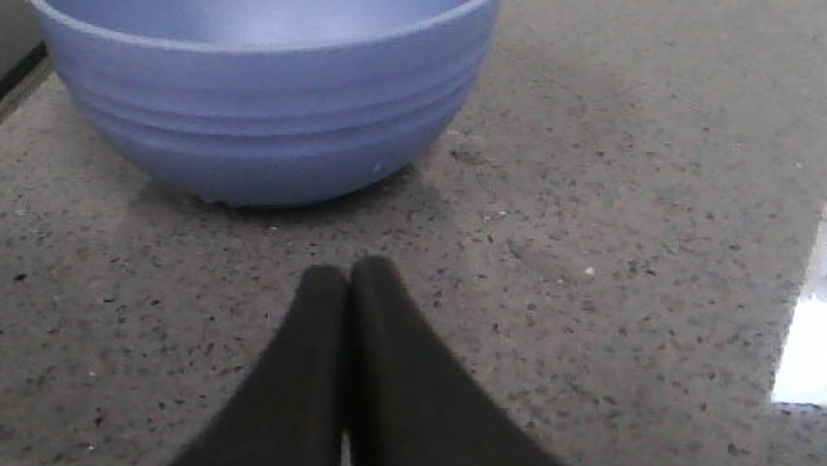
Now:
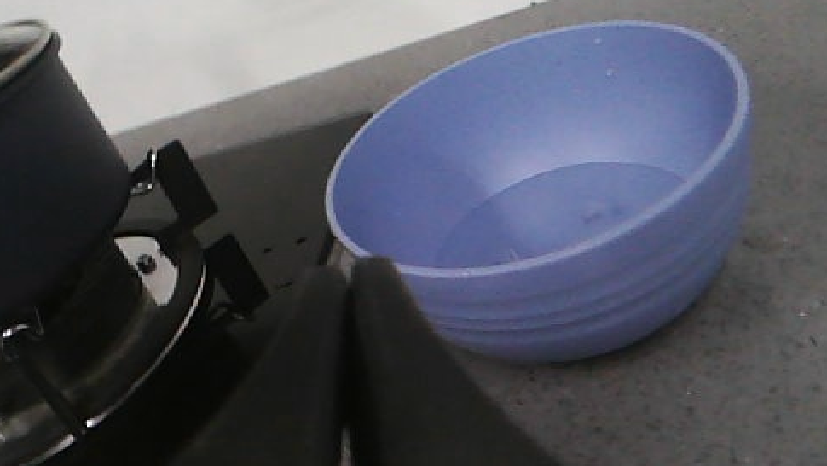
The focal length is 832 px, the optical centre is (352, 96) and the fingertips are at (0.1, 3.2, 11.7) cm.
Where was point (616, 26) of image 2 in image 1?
out of view
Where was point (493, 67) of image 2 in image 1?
out of view
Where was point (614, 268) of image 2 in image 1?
[322, 84]
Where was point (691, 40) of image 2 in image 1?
out of view
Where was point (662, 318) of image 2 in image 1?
[358, 177]
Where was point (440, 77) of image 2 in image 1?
out of view
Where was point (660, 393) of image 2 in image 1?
[330, 257]
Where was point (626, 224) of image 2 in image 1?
[352, 37]
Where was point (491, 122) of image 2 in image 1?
out of view
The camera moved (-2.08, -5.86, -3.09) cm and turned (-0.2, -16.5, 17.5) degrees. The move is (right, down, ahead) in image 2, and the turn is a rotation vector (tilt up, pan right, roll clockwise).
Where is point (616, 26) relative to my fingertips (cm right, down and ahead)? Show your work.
In image 1: out of view, so can't triangulate
Estimated depth ~ 33.5 cm
Right of the camera = (x - centre x) * depth / focal length = (616 - 352) * 33.5 / 832 = 10.6 cm
Down from the camera = (y - centre y) * depth / focal length = (26 - 96) * 33.5 / 832 = -2.8 cm
Offset = (right, down, depth) - fingertips = (10.6, -2.8, 33.5) - (0.1, 3.2, 11.7) = (10.5, -6.0, 21.8) cm
Between the fingers? no
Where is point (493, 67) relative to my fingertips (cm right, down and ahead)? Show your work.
In image 1: out of view, so can't triangulate
Estimated depth ~ 36.0 cm
Right of the camera = (x - centre x) * depth / focal length = (493 - 352) * 36.0 / 832 = 6.1 cm
Down from the camera = (y - centre y) * depth / focal length = (67 - 96) * 36.0 / 832 = -1.3 cm
Offset = (right, down, depth) - fingertips = (6.1, -1.3, 36.0) - (0.1, 3.2, 11.7) = (6.0, -4.5, 24.3) cm
Between the fingers? no
